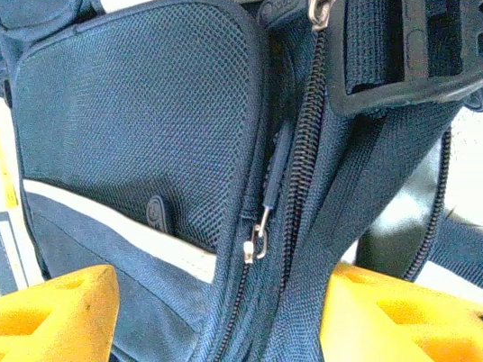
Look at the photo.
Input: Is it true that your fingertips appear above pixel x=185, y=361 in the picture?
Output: yes
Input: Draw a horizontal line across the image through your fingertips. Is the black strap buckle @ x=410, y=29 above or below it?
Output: above
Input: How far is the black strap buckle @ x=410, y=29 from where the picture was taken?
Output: 7.3 cm
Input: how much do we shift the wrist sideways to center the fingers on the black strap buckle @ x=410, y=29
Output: right 4.1 cm
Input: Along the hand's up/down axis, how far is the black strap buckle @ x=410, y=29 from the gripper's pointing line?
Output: up 6.3 cm
